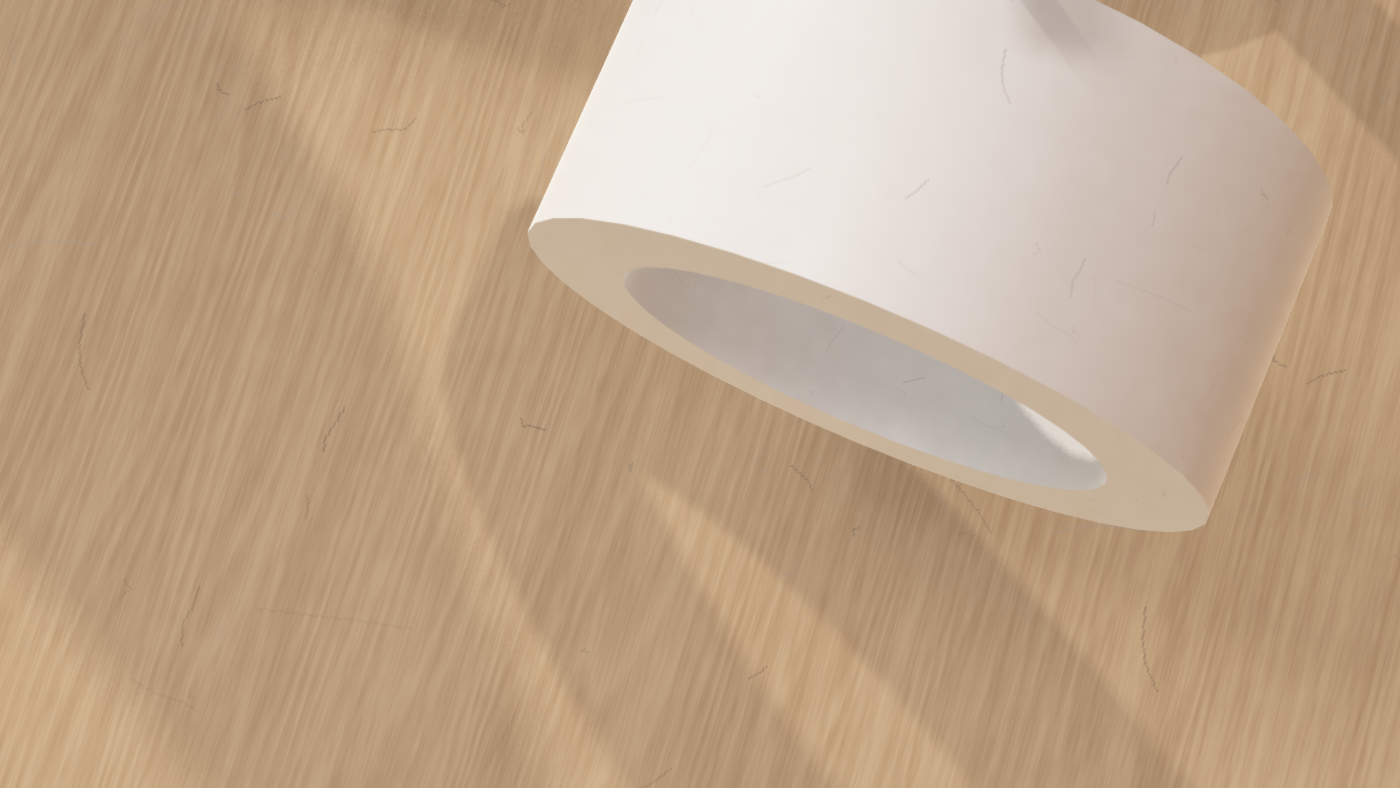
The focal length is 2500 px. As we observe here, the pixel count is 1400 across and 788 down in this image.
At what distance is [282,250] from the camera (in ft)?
1.704

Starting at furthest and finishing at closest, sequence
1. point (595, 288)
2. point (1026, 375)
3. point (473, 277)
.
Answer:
point (473, 277) > point (595, 288) > point (1026, 375)

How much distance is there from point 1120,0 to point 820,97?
8.11 inches

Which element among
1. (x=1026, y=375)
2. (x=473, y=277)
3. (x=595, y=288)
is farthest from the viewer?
(x=473, y=277)

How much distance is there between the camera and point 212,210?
0.523 meters

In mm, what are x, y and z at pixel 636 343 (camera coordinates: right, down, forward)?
(-13, -10, 506)

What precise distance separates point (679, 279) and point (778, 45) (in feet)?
0.227

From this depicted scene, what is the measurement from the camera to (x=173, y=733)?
1.641 ft

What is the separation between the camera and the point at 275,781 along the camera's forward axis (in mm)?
496

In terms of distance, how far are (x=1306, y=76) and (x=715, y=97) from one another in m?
0.212

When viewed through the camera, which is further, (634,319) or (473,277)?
(473,277)

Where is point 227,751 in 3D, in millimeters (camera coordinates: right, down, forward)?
(-94, 71, 498)

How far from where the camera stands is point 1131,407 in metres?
0.322

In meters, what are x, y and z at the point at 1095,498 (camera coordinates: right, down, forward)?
(0.059, 0.016, 0.375)

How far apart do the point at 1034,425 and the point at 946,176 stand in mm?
85

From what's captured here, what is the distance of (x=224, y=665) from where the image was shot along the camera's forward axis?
1.647 ft

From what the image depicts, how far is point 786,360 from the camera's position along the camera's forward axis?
0.401 meters

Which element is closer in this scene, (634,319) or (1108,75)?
(1108,75)

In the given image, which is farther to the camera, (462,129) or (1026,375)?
(462,129)

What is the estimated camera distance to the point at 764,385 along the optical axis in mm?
401

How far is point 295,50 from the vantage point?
0.529 metres

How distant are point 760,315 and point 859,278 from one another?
0.087m
